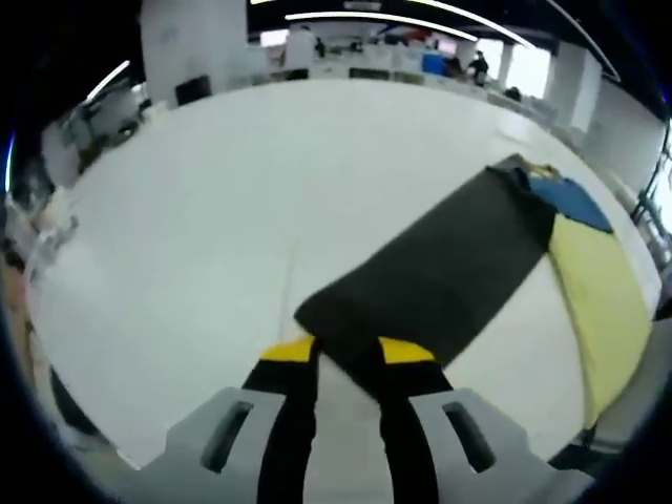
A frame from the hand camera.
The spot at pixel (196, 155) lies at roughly 0.289 m from the camera.
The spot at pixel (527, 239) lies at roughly 0.179 m from the camera.
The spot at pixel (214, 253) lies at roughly 0.162 m from the camera.
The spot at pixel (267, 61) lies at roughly 1.578 m from the camera.
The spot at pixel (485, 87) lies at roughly 1.751 m from the camera.
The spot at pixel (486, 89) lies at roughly 1.694 m from the camera.
